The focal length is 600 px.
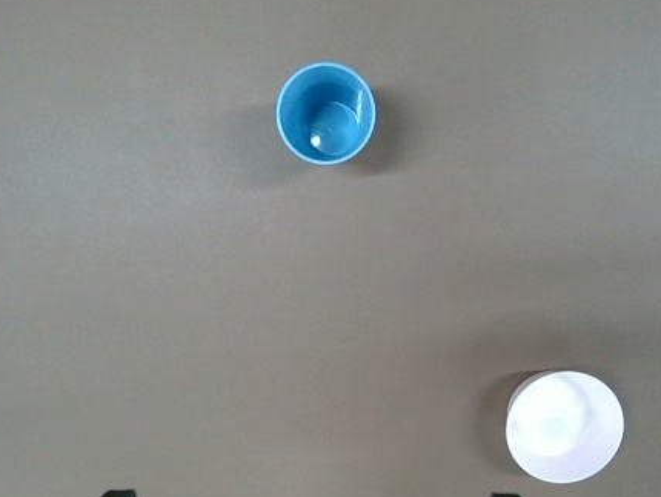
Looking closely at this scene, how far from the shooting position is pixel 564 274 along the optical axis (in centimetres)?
60.7

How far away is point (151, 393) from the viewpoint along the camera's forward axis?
0.64 metres

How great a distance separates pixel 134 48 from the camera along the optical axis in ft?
2.01

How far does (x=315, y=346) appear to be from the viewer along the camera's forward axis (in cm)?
62.6

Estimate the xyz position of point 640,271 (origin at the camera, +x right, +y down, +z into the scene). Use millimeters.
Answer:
(320, 24, 603)

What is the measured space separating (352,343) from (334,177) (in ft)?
0.57

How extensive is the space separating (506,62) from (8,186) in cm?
52.0

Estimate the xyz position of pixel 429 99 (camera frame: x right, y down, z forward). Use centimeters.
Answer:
(9.9, -14.7, 60.2)

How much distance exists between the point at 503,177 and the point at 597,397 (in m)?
0.25

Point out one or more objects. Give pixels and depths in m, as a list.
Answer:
- pink bowl (563, 426): 0.608 m

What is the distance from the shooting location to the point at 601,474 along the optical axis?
2.032ft

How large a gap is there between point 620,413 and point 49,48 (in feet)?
2.24

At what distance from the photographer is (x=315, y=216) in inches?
24.27

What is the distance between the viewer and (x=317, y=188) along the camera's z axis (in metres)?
0.61

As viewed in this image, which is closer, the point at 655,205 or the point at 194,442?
the point at 655,205

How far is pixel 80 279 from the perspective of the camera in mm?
633

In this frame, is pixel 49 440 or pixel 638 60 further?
pixel 49 440
